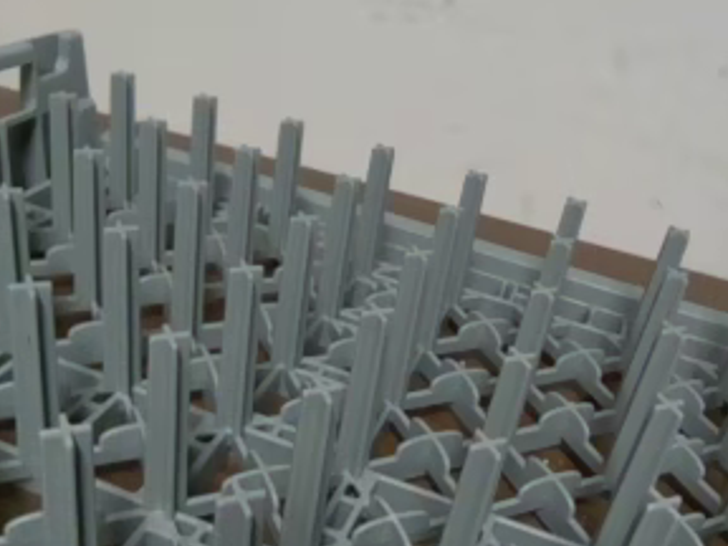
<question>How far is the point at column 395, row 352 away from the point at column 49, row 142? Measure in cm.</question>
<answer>Approximately 27.0 cm</answer>
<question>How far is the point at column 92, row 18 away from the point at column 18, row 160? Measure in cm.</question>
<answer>Approximately 21.0 cm</answer>
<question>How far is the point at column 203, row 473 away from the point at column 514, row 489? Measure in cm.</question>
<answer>Approximately 13.4 cm</answer>
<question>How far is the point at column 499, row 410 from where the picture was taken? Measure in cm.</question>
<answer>Approximately 35.4 cm</answer>
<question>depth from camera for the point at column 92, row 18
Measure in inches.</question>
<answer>Approximately 25.9 in</answer>
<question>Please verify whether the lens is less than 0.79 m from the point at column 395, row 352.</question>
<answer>Yes</answer>
